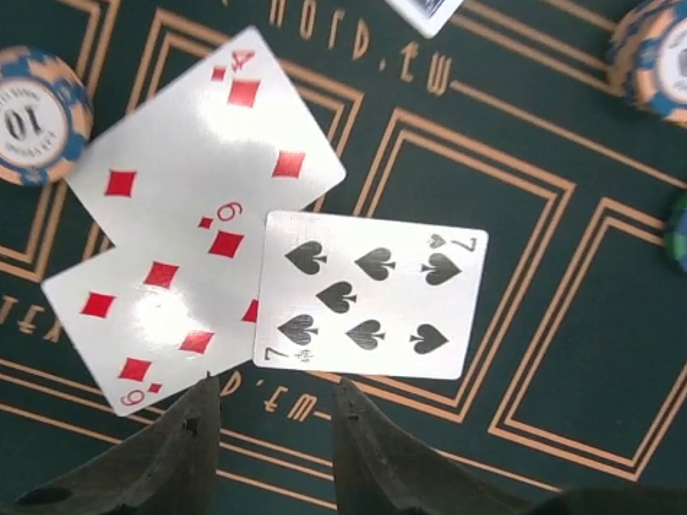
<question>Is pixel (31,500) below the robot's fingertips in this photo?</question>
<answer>Yes.</answer>
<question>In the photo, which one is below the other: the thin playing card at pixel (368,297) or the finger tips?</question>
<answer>The finger tips.</answer>
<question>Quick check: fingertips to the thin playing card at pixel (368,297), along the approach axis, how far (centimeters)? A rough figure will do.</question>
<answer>Roughly 7 centimeters.</answer>
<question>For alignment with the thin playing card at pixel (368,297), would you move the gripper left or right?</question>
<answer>Right.</answer>
